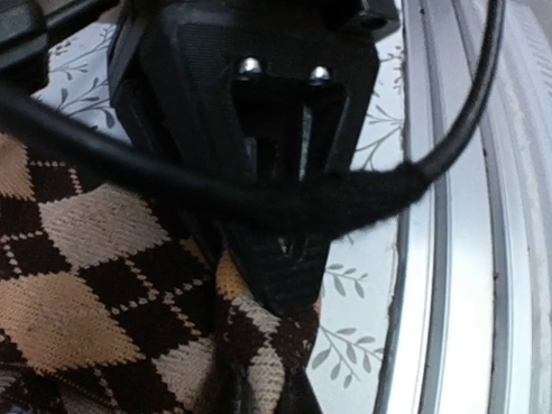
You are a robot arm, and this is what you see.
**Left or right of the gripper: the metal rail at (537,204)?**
Right.

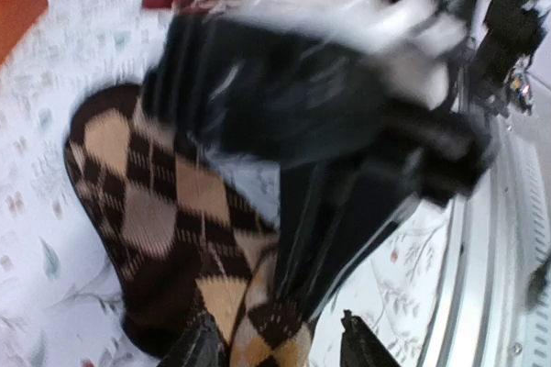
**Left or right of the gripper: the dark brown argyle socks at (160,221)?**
Left.

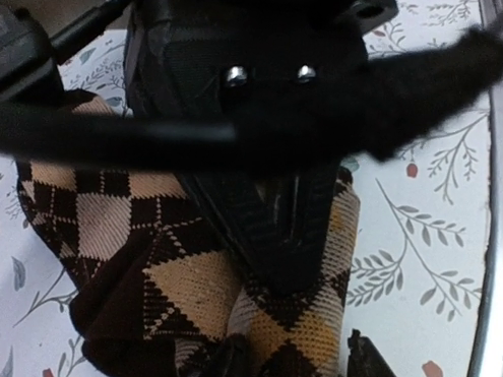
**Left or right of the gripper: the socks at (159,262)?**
Left.

